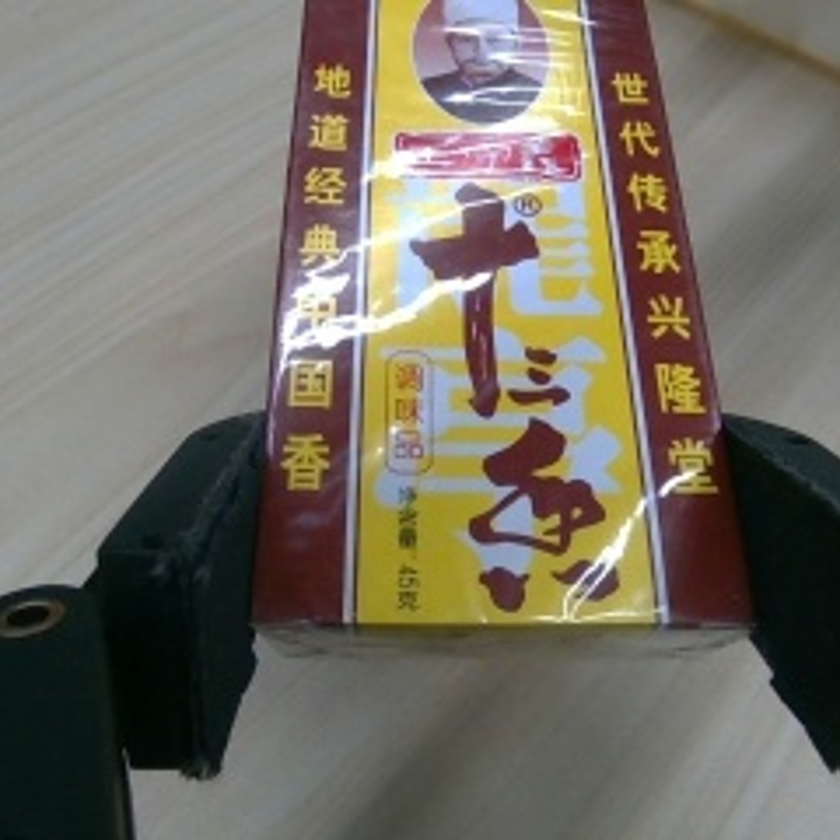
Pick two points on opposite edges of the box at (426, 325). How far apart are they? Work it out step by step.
Real size ~ 5.0 cm
Endpoints: (278, 325), (701, 325)
Size in the image = 701 - 278 = 423 px
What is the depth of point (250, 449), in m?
0.083
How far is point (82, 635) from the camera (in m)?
0.063
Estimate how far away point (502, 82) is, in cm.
10.4
